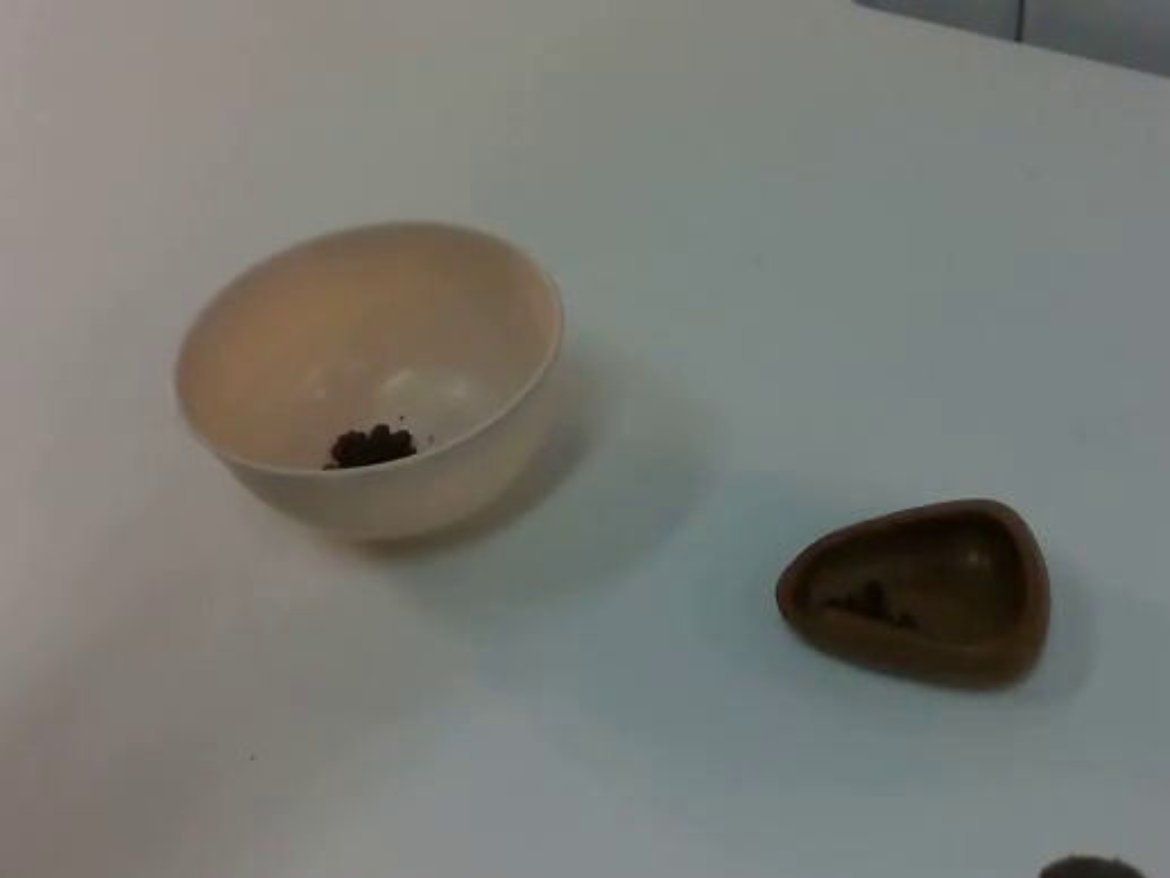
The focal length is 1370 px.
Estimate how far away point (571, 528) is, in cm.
53.9
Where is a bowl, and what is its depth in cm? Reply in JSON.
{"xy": [419, 329], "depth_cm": 58.4}
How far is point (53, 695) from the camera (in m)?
0.503
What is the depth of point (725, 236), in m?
0.659
